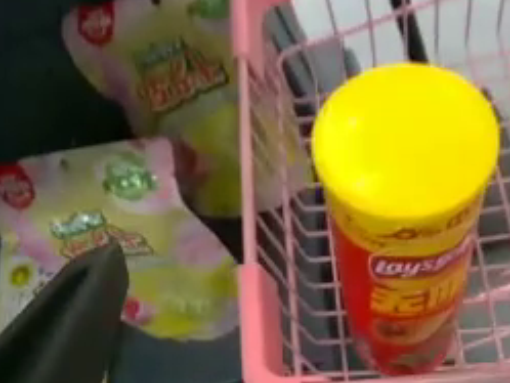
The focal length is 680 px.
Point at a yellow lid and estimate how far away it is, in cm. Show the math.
Position in the image: (406, 125)
Edges: (312, 142), (498, 142)
Apparent size = 498 - 312 = 186 px
Real size ≈ 6.7 cm
Depth = focal length × real size / apparent size = 680 × 6.7 / 186 = 24.5 cm
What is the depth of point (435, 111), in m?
0.248
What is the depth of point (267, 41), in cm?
46.6
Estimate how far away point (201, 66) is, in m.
0.525
